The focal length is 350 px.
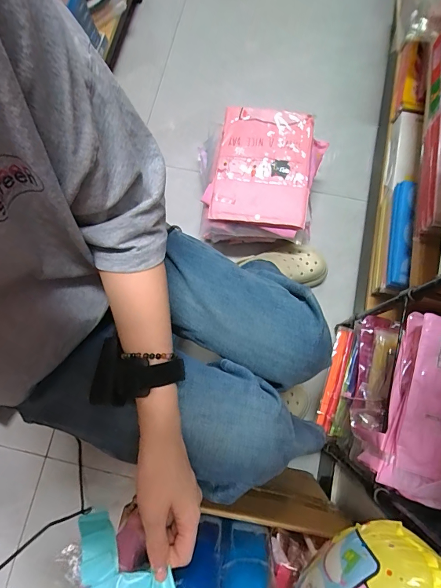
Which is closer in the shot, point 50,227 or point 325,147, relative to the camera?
point 50,227

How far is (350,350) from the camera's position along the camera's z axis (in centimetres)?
69.7

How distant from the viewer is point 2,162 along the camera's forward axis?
0.246 metres

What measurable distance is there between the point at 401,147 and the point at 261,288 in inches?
22.85

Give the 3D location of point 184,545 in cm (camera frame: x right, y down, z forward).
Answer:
(-3.2, 22.9, 32.4)

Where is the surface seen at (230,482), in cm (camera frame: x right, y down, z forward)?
(1.1, 19.2, 36.0)

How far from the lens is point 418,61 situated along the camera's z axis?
30.28 inches

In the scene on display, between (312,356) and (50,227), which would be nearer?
(50,227)

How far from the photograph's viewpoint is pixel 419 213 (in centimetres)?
60.1

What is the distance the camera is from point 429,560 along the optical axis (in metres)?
0.241

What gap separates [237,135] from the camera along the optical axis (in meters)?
0.786

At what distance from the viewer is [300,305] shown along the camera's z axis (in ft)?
1.471

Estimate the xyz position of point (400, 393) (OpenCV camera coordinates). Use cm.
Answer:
(23.9, 13.1, 45.4)

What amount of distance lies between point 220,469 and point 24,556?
701mm

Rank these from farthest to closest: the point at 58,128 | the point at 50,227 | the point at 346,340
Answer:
the point at 346,340 → the point at 50,227 → the point at 58,128

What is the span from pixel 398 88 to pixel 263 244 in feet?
1.624

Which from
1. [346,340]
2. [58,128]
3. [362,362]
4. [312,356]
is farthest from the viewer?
[346,340]

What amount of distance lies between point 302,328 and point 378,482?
8.39 inches

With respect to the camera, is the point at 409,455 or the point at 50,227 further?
the point at 409,455

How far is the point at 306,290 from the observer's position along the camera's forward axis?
452 millimetres

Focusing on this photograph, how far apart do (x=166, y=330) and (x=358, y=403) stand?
0.404 meters

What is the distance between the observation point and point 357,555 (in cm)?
26.1

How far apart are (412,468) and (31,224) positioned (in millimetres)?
496
